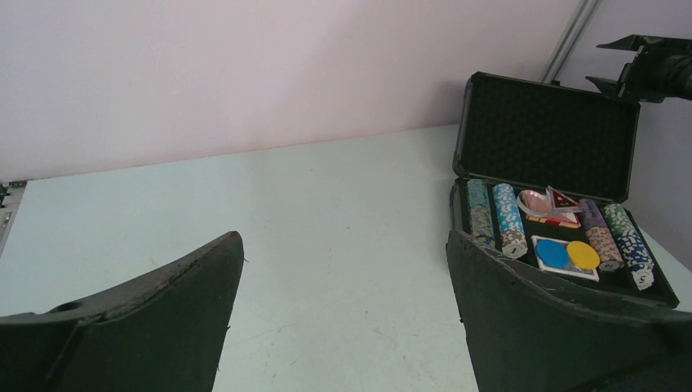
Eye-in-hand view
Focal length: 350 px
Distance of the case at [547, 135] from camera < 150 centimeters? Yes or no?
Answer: yes
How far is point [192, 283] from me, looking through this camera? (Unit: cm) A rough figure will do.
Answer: ~10 centimeters
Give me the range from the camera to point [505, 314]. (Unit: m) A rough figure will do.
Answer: ~0.09 meters
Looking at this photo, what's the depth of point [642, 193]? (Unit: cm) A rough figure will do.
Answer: ~73 centimeters
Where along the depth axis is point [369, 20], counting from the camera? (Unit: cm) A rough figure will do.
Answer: ~63 centimeters
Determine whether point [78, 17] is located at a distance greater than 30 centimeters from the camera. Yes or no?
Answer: yes
